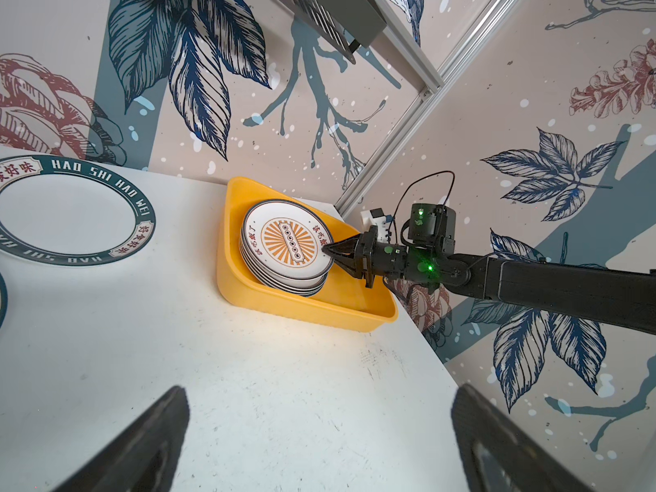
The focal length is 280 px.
the spot at column 504, row 140 camera depth: 628 millimetres
direct distance the top sunburst plate at column 289, row 245–the yellow plastic bin at column 310, row 308: 131 millimetres
range to the spot at column 274, row 81: 511 millimetres
depth at the top sunburst plate at column 289, row 245: 507 millimetres
range to the yellow plastic bin at column 310, row 308: 425 millimetres
